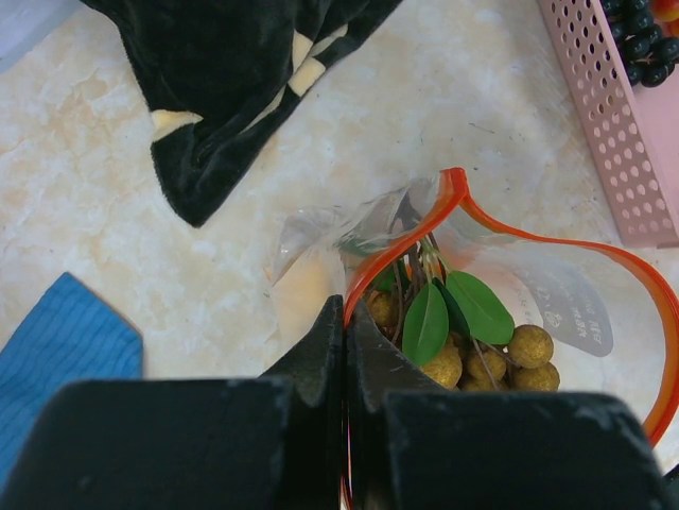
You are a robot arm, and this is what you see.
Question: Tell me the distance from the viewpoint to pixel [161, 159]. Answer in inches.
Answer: 15.0in

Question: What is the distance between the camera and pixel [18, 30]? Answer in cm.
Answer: 43.4cm

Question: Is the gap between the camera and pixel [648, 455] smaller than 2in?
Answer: yes

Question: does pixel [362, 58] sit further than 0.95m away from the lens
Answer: no

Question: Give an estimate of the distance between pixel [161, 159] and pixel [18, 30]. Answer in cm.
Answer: 23.6cm

